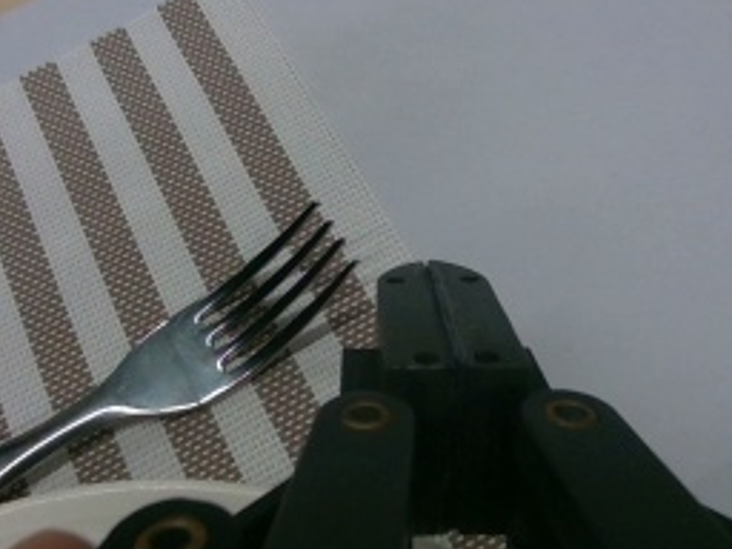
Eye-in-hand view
Operator: Please report the distance between the lens and the surface at (x=301, y=64).
Robot: The image puts the surface at (x=301, y=64) at a depth of 18.4 cm.
Operator: Can you tell how far the surface at (x=438, y=170) is from the camera?
Robot: In camera coordinates, the surface at (x=438, y=170) has a depth of 16.8 cm.
Operator: At what distance from the camera does the surface at (x=350, y=164) appear?
Robot: The surface at (x=350, y=164) has a depth from the camera of 17.1 cm.
Operator: If I'm looking through this camera, how far away is the surface at (x=567, y=213)?
Robot: The surface at (x=567, y=213) is at a depth of 16.2 cm.
Operator: How far does the surface at (x=241, y=310) lie from the point of view of this shot?
Robot: From the viewpoint of this photo, the surface at (x=241, y=310) is 15.6 cm away.
Operator: What's the z-distance of the surface at (x=716, y=224) from the camera?
Robot: The estimated depth of the surface at (x=716, y=224) from the camera is 15.9 cm.
Operator: Range to the surface at (x=458, y=107)?
Robot: The estimated depth of the surface at (x=458, y=107) from the camera is 17.5 cm.
